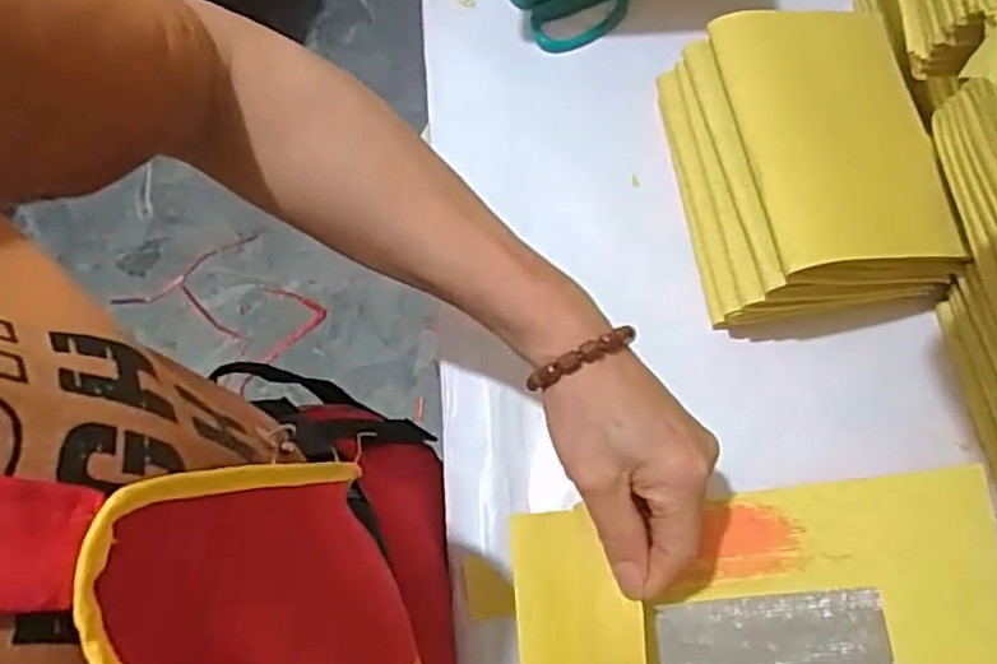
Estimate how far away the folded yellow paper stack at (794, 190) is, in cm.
43.1
